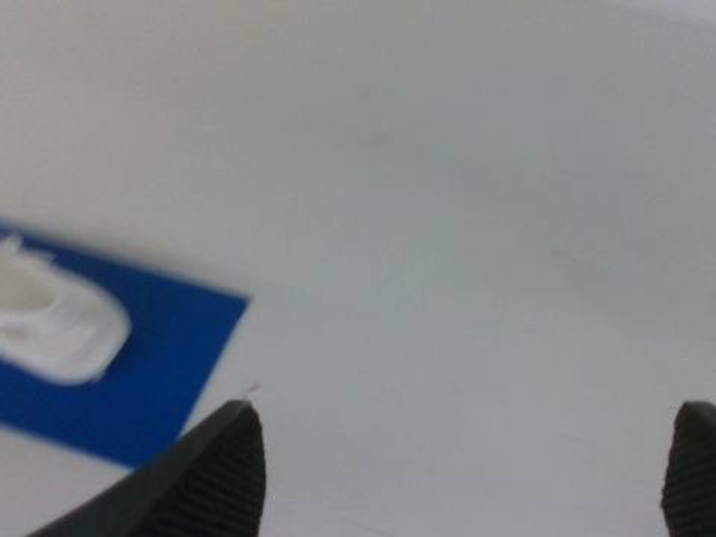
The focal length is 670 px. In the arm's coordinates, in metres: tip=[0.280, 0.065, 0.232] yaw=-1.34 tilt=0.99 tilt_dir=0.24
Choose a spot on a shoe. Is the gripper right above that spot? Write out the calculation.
Shoe: pixel (27, 305)
Spot straight below the gripper: below the image
Error right in the image: about -0.210 m
Error up in the image: about 0.138 m
Image right, in the arm's axes = (cos(yaw), sin(yaw)) = (cos(-1.34), sin(-1.34)) = (0.229, -0.973)
Image up, in the arm's axes = (-sin(yaw), cos(yaw)) = (0.973, 0.229)
Move = error right * image right + error up * image up = -0.210 * (0.229, -0.973) + 0.138 * (0.973, 0.229) = (0.086, 0.236) m
Goal = tip + move = (0.280, 0.065) + (0.086, 0.236) = (0.366, 0.301) m
Distance to move = sqrt(0.086^2 + 0.236^2) = 0.251 m
Lined up (within 0.02 m)? 0.251 >= 0.02, so no
